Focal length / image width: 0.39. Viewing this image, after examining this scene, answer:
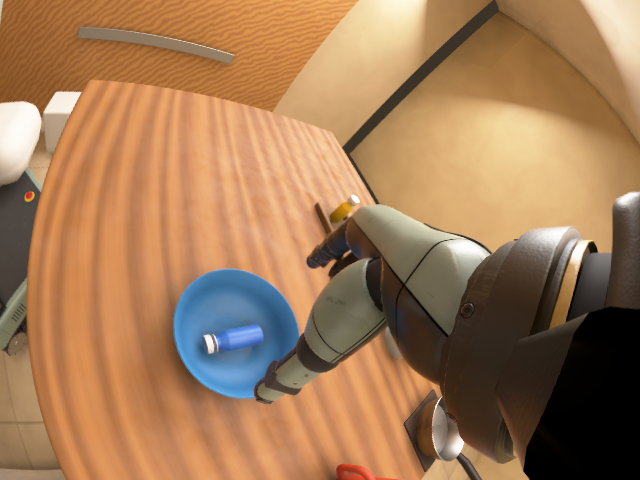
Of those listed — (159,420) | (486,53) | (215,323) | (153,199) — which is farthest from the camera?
(486,53)

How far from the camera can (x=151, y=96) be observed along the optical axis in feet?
1.357

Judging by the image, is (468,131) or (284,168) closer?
(284,168)

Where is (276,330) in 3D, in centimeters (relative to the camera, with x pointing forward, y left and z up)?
(31.2, 5.7, -11.8)

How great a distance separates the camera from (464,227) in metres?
2.008

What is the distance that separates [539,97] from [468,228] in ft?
4.655

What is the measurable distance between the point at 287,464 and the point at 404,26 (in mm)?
2439

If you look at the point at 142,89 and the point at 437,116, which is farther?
the point at 437,116

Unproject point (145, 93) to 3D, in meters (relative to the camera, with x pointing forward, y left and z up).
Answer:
(0.406, 0.395, 0.331)

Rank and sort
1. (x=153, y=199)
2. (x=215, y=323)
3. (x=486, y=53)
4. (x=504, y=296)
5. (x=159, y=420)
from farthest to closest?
(x=486, y=53) > (x=153, y=199) > (x=215, y=323) > (x=159, y=420) > (x=504, y=296)

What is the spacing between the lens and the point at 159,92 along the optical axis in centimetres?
43.5

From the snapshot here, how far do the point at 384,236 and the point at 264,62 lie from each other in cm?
175.3

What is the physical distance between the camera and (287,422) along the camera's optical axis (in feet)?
0.873

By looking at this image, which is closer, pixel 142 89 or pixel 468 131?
pixel 142 89

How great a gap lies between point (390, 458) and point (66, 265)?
0.558 m

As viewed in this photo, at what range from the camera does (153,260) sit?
0.911 feet

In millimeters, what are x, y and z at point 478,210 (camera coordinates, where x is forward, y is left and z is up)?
(1903, -1390, 259)

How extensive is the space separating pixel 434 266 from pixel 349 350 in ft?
0.169

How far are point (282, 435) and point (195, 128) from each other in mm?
564

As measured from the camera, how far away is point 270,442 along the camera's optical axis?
237mm

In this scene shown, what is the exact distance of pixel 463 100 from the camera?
1874 mm

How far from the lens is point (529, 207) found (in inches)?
61.42

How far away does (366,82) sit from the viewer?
1.913m
